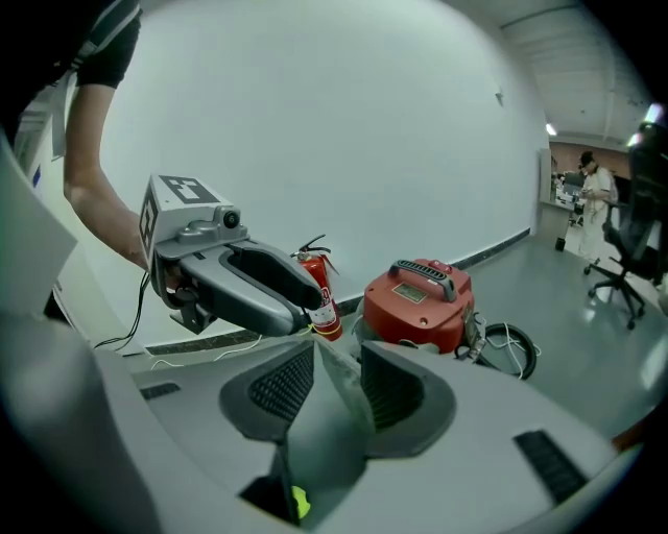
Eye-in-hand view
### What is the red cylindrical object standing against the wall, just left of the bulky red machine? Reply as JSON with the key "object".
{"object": "fire extinguisher"}

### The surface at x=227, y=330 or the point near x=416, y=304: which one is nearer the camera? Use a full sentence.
Of the point near x=416, y=304 and the surface at x=227, y=330, the one nearer the lens is the point near x=416, y=304.

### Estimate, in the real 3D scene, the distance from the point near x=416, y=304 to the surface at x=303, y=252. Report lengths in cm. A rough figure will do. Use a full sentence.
In the real scene, the point near x=416, y=304 and the surface at x=303, y=252 are separated by 40cm, point to point.

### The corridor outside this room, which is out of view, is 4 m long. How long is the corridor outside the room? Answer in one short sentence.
The corridor is 4 m long.

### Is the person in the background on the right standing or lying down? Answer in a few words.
Standing.

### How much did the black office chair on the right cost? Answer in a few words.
Can't tell from the photo.

